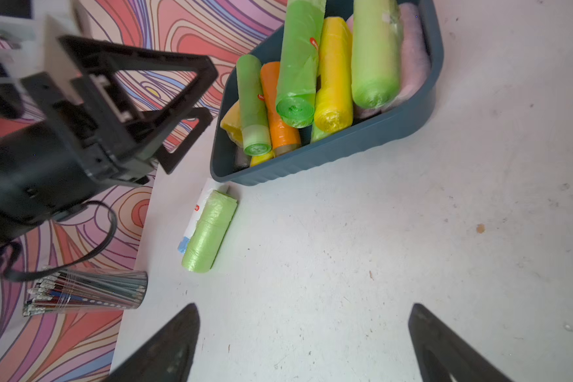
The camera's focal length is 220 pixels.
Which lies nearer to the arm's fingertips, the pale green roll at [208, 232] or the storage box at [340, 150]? the storage box
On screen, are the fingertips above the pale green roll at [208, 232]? no
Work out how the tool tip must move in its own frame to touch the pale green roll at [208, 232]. left: 0.170 m / down: 0.147 m / forward: 0.253 m
